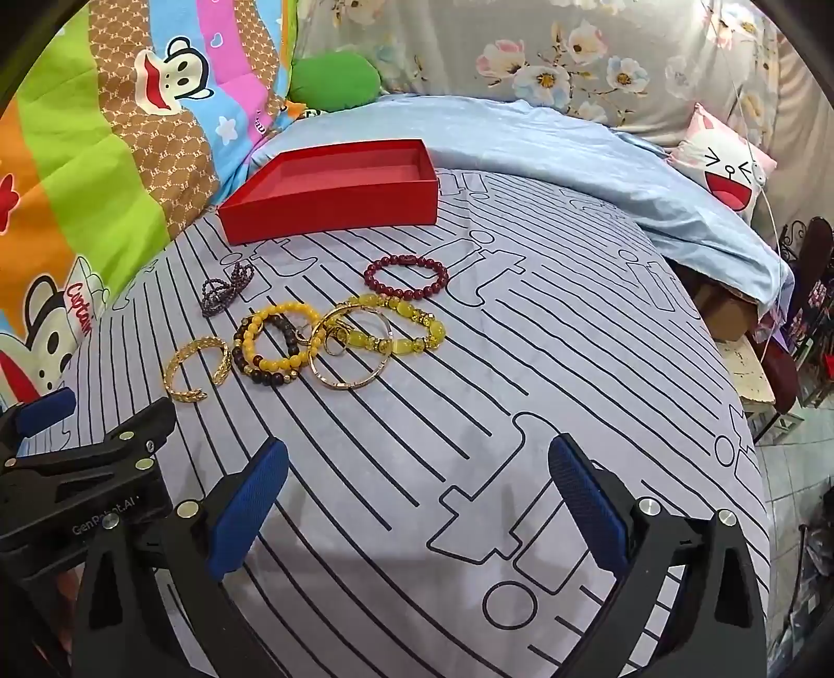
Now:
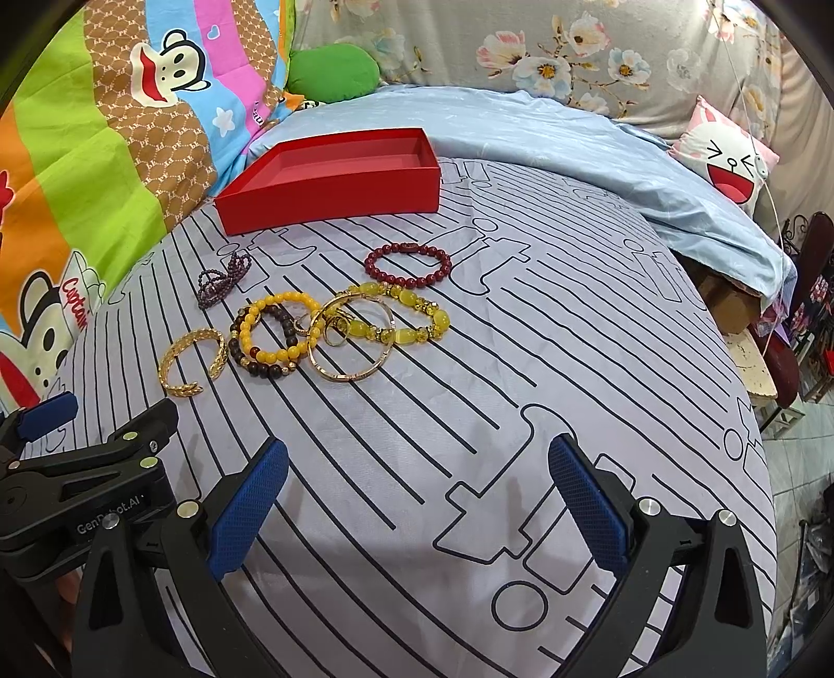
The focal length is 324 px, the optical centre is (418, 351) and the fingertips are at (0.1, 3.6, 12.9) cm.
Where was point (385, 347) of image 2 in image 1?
[383, 356]
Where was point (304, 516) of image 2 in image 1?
[304, 517]
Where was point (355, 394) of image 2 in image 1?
[354, 401]
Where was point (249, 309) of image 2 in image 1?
[252, 318]
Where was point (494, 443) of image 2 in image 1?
[487, 449]
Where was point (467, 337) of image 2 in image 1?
[462, 347]
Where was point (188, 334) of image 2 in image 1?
[193, 342]
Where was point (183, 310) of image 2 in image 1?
[187, 317]
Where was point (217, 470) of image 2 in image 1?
[220, 472]
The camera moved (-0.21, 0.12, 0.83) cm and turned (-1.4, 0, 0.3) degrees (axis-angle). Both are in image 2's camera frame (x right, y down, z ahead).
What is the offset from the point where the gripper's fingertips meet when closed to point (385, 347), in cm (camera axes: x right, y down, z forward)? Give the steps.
In image 1: (383, 356)
Lens distortion: small
Without the rotation = (383, 356) rotated by (1.4, 0, -0.3) degrees = (383, 348)
Disparity in x = 383 − 385 = -2 px, too small to triangulate
Depth by eye ≈ 20.1 cm
Right of the camera = (x − centre x) × depth ÷ focal length = (385 − 418) × 20.1 ÷ 324 = -2.0 cm
Down from the camera = (y − centre y) × depth ÷ focal length = (347 − 351) × 20.1 ÷ 324 = -0.2 cm
From the fingertips = (right, down, depth) − fingertips = (-2.0, -0.2, 20.1) − (0.1, 3.6, 12.9) = (-2.1, -3.8, 7.2) cm
Between the fingers? no
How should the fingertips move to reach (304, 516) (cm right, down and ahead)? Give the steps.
In image 1: (304, 517)
Lens distortion: too large to triangulate
Depth by eye ≈ 13.2 cm
Right of the camera ≈ -5.4 cm
Down from the camera ≈ 7.8 cm
From the fingertips = (right, down, depth) − fingertips = (-5.4, 7.8, 13.2) − (0.1, 3.6, 12.9) = (-5.5, 4.2, 0.3) cm
Between the fingers? no
